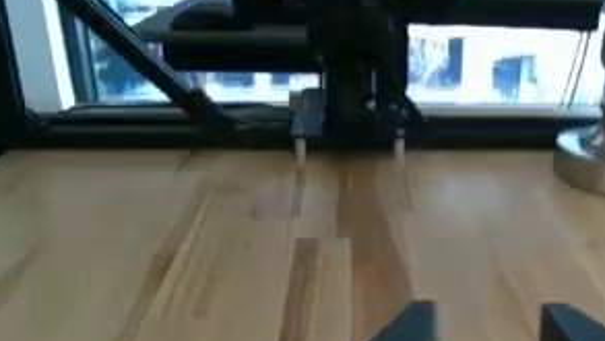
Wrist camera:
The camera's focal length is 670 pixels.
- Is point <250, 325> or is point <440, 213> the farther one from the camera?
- Point <440, 213>.
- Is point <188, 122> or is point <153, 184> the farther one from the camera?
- Point <188, 122>.
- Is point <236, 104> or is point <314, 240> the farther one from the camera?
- Point <236, 104>.
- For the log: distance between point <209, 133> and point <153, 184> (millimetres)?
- 114 millimetres.
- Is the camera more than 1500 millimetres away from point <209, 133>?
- No.
